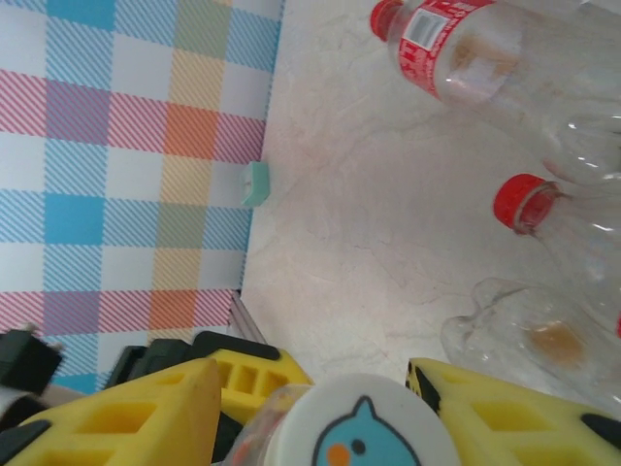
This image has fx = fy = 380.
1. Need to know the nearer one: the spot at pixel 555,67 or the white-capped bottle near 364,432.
The white-capped bottle near 364,432 is closer to the camera.
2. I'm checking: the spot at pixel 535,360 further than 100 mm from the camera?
yep
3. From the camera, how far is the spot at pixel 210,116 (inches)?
I'd estimate 26.7 in.
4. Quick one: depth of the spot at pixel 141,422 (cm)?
Roughly 7.1 cm from the viewpoint.
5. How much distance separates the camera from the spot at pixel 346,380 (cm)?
About 6.5 cm.
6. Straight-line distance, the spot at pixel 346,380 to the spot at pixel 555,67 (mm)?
I get 208 mm.
